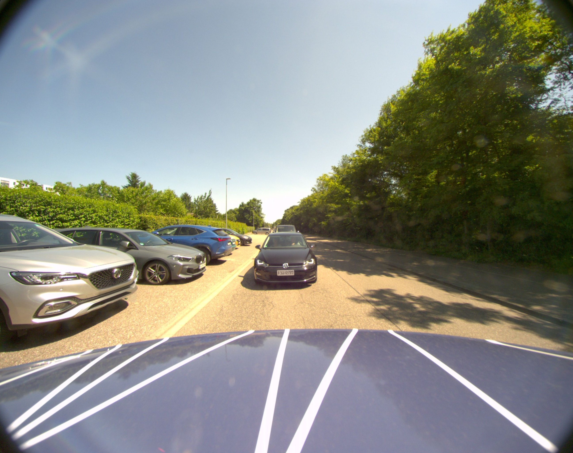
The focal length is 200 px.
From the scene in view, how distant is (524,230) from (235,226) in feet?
113

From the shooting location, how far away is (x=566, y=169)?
18.9ft

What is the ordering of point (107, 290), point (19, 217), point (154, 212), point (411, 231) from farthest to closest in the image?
point (411, 231), point (154, 212), point (19, 217), point (107, 290)

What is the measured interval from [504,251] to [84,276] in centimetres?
1505

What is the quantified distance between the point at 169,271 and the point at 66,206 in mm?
6226

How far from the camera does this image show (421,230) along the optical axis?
49.6 ft

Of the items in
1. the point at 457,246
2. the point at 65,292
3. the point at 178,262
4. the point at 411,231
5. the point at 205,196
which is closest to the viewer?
the point at 65,292

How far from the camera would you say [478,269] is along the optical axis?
8567 millimetres

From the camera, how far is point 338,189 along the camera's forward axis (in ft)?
102

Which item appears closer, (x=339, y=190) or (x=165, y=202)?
(x=165, y=202)

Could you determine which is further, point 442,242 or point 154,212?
point 154,212

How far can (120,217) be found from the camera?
10.2m

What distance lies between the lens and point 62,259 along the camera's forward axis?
3.32 m

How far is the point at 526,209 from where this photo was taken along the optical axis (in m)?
6.78

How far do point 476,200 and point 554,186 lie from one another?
13.5 ft

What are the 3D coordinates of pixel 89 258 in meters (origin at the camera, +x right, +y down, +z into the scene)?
(-3.58, 0.53, 3.64)

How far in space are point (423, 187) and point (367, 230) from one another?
907 centimetres

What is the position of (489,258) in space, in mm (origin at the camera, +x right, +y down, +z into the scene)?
(9897, 1478, 9888)

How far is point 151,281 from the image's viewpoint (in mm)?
5146

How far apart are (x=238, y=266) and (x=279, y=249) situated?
8.89 feet

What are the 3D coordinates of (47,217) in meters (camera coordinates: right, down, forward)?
(-8.43, -0.38, 7.07)

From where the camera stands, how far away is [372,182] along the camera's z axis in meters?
19.9

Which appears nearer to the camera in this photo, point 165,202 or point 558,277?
point 558,277
